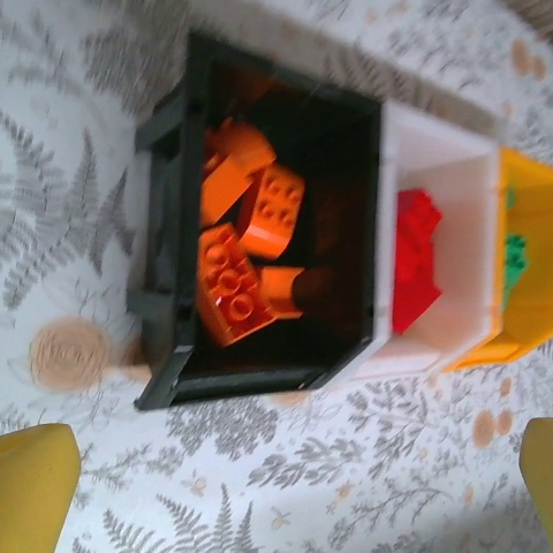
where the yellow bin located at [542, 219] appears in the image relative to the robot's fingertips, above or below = above
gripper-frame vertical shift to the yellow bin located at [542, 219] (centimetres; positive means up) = -5.8
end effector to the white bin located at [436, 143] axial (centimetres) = 24.5
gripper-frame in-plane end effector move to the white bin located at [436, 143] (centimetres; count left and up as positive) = -9.6, +2.1
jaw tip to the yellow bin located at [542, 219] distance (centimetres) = 39.6
